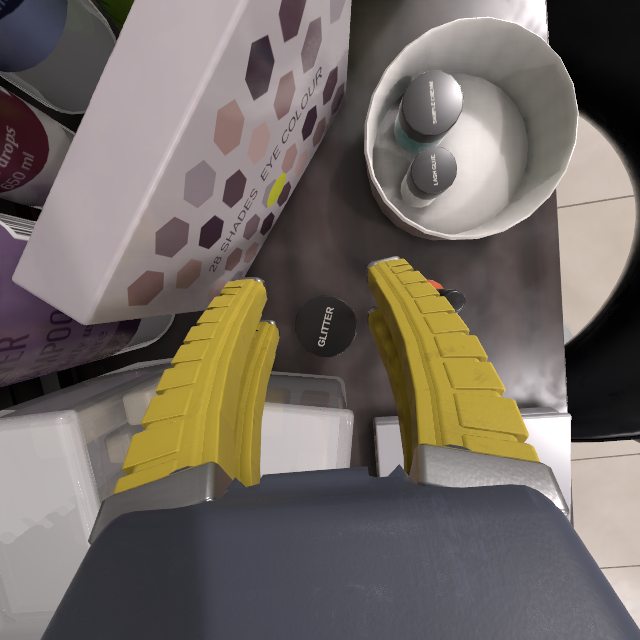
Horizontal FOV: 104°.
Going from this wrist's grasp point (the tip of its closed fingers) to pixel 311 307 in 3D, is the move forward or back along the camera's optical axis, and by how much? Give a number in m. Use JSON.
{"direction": "forward", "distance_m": 0.023}

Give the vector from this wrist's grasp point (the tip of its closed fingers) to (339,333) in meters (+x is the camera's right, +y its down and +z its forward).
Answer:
(0.014, 0.018, 0.024)

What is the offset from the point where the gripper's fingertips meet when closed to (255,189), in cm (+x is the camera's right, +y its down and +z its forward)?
(-3.9, -7.2, 0.6)

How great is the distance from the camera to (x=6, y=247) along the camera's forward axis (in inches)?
4.38

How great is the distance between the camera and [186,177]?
100 millimetres

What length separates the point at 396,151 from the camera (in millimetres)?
198

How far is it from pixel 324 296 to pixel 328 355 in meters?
0.041

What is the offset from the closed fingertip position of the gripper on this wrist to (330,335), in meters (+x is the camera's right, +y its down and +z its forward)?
(0.008, 0.019, 0.025)

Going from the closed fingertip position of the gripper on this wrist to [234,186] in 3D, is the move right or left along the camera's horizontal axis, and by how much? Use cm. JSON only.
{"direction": "left", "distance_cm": 4.5}

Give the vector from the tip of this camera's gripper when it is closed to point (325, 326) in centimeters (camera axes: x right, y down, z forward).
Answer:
(0.4, 1.3, 2.4)

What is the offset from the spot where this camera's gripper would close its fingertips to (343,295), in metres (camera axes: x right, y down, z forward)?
(0.021, -0.013, 0.071)

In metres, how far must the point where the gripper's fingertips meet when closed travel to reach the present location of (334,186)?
0.121

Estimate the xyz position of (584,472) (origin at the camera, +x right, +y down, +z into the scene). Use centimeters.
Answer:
(129.3, 74.6, 121.5)

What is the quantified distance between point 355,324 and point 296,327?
1.60 inches

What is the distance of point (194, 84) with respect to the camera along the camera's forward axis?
84 millimetres

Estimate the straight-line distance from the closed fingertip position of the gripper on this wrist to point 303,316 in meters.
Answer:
0.027

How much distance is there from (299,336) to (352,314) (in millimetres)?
40

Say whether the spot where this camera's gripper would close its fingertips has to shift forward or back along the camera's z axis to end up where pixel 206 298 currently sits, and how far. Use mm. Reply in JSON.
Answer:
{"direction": "forward", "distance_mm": 29}

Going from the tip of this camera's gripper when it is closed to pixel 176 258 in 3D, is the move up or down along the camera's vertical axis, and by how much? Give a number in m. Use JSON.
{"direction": "up", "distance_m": 0.022}

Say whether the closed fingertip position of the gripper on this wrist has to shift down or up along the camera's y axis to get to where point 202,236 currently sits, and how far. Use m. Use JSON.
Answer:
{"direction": "up", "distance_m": 0.036}
